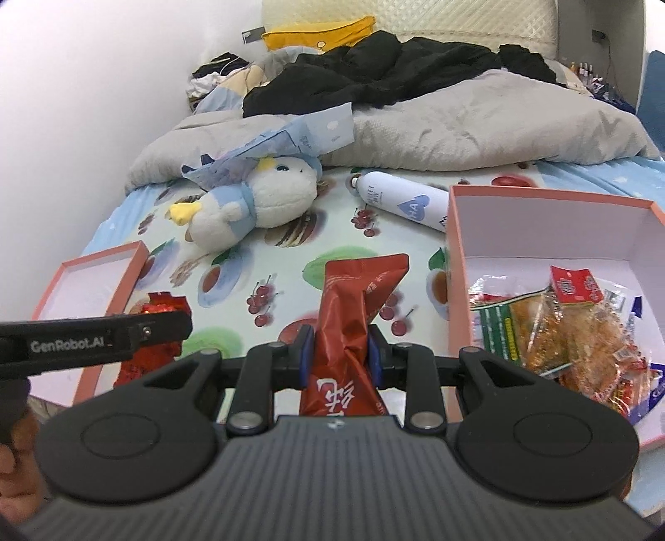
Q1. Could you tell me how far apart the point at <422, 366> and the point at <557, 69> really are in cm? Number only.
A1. 169.0

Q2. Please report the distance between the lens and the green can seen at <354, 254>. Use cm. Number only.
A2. green can not found

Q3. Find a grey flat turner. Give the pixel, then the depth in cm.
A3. grey flat turner not found

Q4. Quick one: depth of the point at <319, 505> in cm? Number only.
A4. 3.5

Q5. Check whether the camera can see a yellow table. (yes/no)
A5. no

